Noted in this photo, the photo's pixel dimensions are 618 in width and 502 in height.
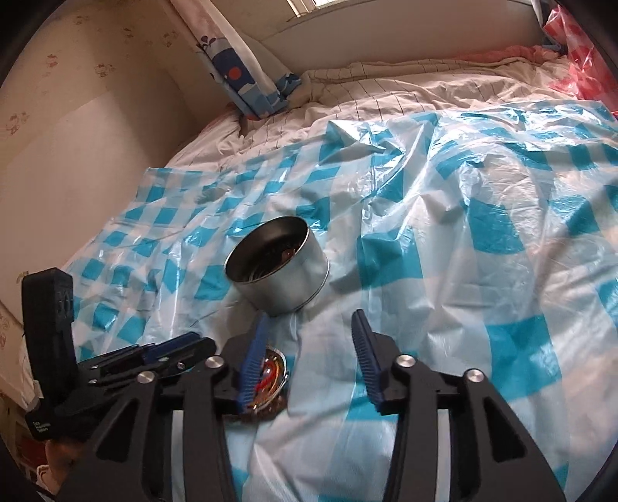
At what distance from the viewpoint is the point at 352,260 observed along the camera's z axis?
21.6 centimetres

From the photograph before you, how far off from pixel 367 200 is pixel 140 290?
431 millimetres

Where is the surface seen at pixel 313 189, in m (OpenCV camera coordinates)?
(0.004, -0.106, 0.353)

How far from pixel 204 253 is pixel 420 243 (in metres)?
0.306

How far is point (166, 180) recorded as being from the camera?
611mm

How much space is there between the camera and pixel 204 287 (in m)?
0.294

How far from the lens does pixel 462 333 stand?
11.6 cm

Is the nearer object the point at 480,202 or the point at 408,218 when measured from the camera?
the point at 480,202

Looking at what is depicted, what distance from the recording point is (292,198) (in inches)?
14.49

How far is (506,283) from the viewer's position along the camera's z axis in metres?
0.128

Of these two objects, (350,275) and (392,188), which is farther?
(392,188)

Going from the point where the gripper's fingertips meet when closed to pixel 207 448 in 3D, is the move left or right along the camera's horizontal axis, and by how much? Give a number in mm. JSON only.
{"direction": "left", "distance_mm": 26}

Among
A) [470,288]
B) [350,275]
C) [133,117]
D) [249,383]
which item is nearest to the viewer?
[249,383]

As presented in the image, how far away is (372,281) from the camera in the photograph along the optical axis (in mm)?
196

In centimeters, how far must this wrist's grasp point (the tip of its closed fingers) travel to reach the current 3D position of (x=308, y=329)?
7.4

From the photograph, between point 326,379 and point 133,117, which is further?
point 133,117

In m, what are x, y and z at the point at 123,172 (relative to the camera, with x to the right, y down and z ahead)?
(-0.793, -0.365, 0.723)

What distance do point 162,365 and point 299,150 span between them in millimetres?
511

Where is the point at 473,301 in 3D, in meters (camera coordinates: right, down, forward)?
(0.108, 0.028, 0.128)

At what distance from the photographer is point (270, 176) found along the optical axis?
485 millimetres

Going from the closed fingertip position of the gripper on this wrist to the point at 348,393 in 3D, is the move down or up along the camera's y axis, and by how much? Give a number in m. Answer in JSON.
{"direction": "down", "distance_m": 0.058}

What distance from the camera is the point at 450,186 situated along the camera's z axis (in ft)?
0.666

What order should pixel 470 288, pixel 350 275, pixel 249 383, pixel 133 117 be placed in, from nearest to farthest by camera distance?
1. pixel 249 383
2. pixel 470 288
3. pixel 350 275
4. pixel 133 117

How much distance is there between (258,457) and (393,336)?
0.428 feet

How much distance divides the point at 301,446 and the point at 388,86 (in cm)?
82.9

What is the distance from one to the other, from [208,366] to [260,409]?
11.0 cm

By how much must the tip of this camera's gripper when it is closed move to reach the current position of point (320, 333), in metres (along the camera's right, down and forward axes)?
(0.007, 0.025, 0.059)
